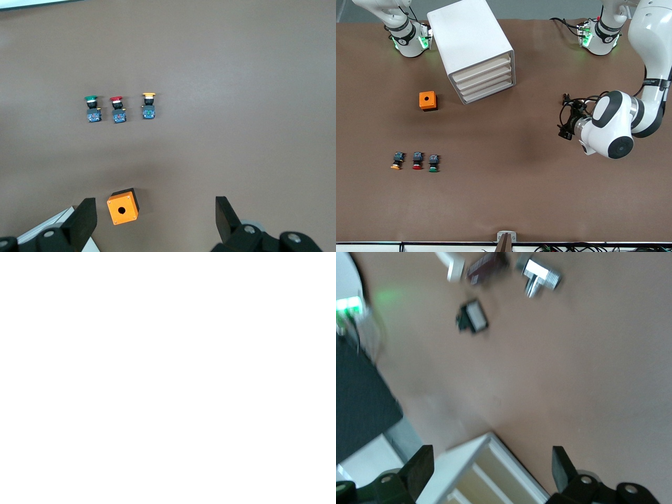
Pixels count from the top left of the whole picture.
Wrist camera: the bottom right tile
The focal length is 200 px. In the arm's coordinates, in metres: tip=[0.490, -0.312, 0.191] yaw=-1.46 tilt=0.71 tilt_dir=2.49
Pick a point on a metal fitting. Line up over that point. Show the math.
Metal fitting: pixel (538, 275)
Going straight down, the gripper lands at: (564, 358)
Error right in the picture: about -0.042 m
Error up in the picture: about 0.112 m
Picture right, in the arm's axes = (cos(yaw), sin(yaw)) = (cos(-1.46), sin(-1.46)) = (0.111, -0.994)
Picture up, in the arm's axes = (-sin(yaw), cos(yaw)) = (0.994, 0.111)
Move = error right * picture right + error up * picture up = -0.042 * (0.111, -0.994) + 0.112 * (0.994, 0.111) = (0.107, 0.054) m
Goal = tip + move = (0.490, -0.312) + (0.107, 0.054) = (0.597, -0.258) m
Length of the move = sqrt(0.107^2 + 0.054^2) = 0.120 m
Lined up already (within 0.02 m)? 0.120 >= 0.02, so no
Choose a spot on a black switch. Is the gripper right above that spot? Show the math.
Black switch: pixel (472, 317)
Going straight down, the gripper lands at: (564, 358)
Error right in the picture: about -0.149 m
Error up in the picture: about 0.048 m
Picture right, in the arm's axes = (cos(yaw), sin(yaw)) = (cos(-1.46), sin(-1.46)) = (0.111, -0.994)
Picture up, in the arm's axes = (-sin(yaw), cos(yaw)) = (0.994, 0.111)
Move = error right * picture right + error up * picture up = -0.149 * (0.111, -0.994) + 0.048 * (0.994, 0.111) = (0.031, 0.153) m
Goal = tip + move = (0.490, -0.312) + (0.031, 0.153) = (0.521, -0.159) m
Length of the move = sqrt(0.031^2 + 0.153^2) = 0.156 m
Lined up (within 0.02 m)? 0.156 >= 0.02, so no
